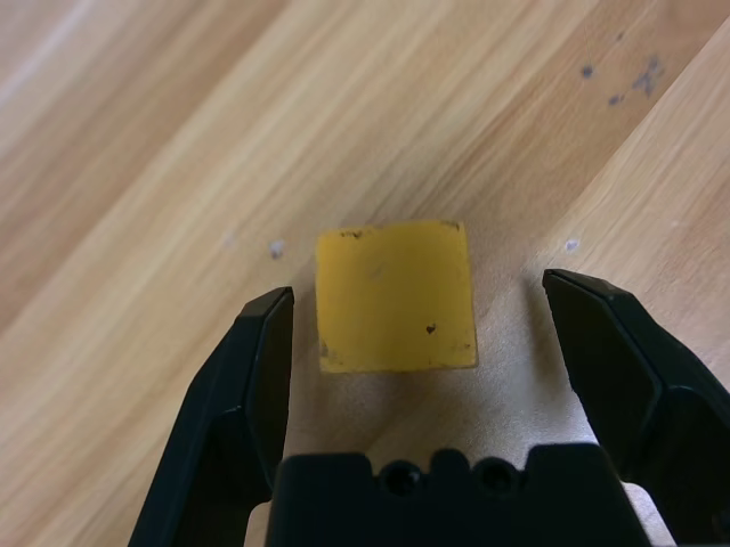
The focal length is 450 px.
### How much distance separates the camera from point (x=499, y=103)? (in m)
0.168m

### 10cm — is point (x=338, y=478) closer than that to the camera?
yes

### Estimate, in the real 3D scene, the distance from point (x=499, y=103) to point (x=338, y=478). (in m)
0.151m

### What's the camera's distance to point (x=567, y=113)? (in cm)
16.2cm

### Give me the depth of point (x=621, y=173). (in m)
0.154m

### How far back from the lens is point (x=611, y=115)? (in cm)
15.9cm

